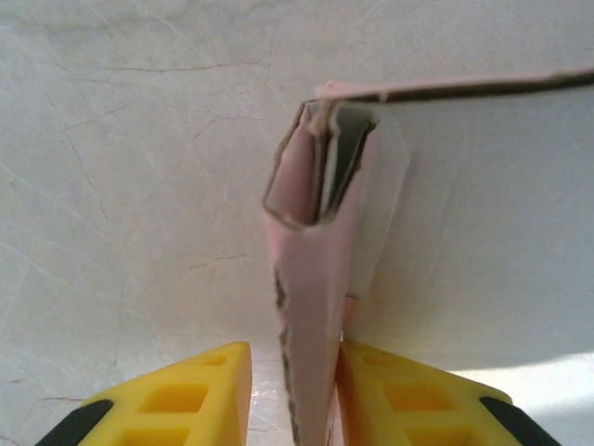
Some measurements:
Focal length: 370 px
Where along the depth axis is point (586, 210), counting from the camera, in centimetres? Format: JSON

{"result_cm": 13}

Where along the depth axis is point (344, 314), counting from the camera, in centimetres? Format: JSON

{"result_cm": 12}

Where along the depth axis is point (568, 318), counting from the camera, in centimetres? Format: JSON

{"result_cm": 13}

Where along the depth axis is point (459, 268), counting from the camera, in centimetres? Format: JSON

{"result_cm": 12}

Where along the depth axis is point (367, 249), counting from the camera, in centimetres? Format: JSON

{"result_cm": 11}

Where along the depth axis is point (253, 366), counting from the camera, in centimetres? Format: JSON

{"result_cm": 12}

